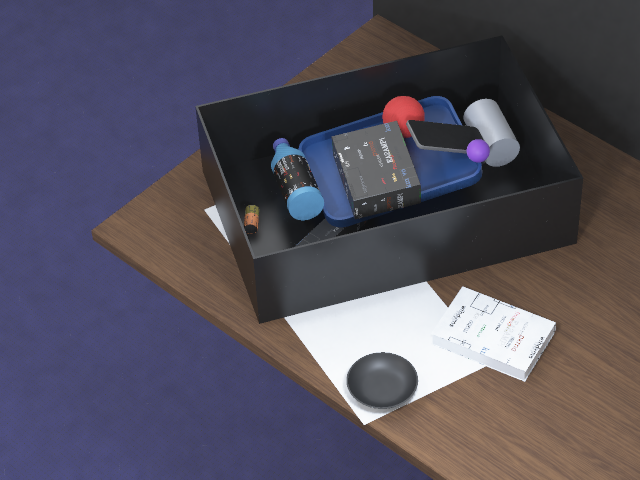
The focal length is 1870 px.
The camera is separated from the mug seen at (x=493, y=131) by 3.47 m.
Measured from the camera, the phone seen at (x=442, y=136) is 3.42 m away.
Measured in 3D, the distance from the mug seen at (x=493, y=131) to the phone seen at (x=442, y=136) is 0.11 m.
Taking depth into account, the bowl seen at (x=382, y=380) and the bottle seen at (x=296, y=181) are 0.41 m apart.
Along the optical axis, pixel (x=131, y=289) lies beyond the bottle seen at (x=296, y=181) by 1.23 m.
The bowl seen at (x=382, y=380) sits 3.19 m from the camera.
Pixel (x=527, y=405) has a depth from the camera of 3.15 m.
The distance between the lens and pixel (x=251, y=322) is 3.30 m.
